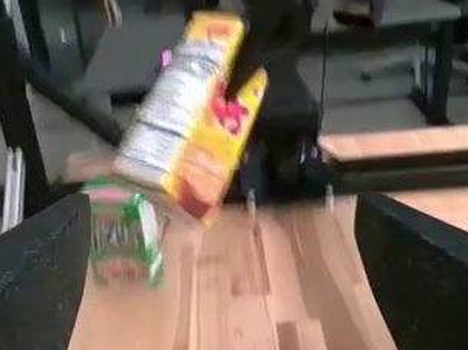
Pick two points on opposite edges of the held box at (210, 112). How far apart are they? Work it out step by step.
Real size ≈ 7.2 cm
Endpoints: (156, 82), (247, 133)
Size in pixels = sqrt((247 - 156)^2 + (133 - 82)^2) = 104 px
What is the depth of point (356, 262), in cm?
57.8
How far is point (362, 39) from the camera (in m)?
1.019
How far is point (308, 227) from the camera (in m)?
0.648
